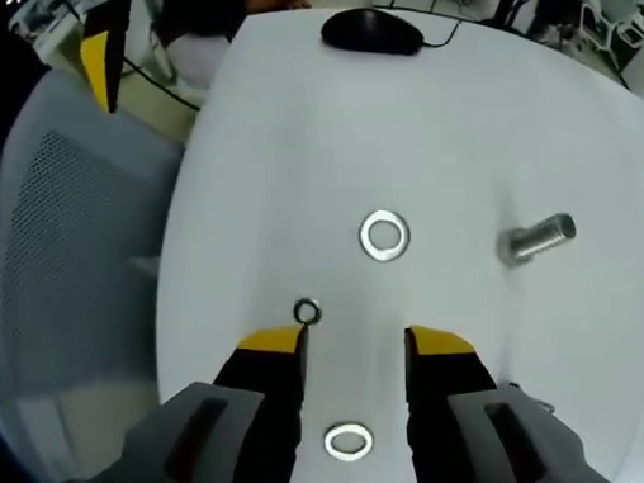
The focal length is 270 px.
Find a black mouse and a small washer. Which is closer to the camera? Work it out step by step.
Black mouse: at (367, 29), depth ≈ 22.9 cm
Small washer: at (378, 254), depth ≈ 17.9 cm
Compare the depths: 17.9 < 22.9
Closer: small washer
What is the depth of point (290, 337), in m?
0.090
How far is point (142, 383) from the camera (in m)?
0.146
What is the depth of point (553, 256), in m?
0.174
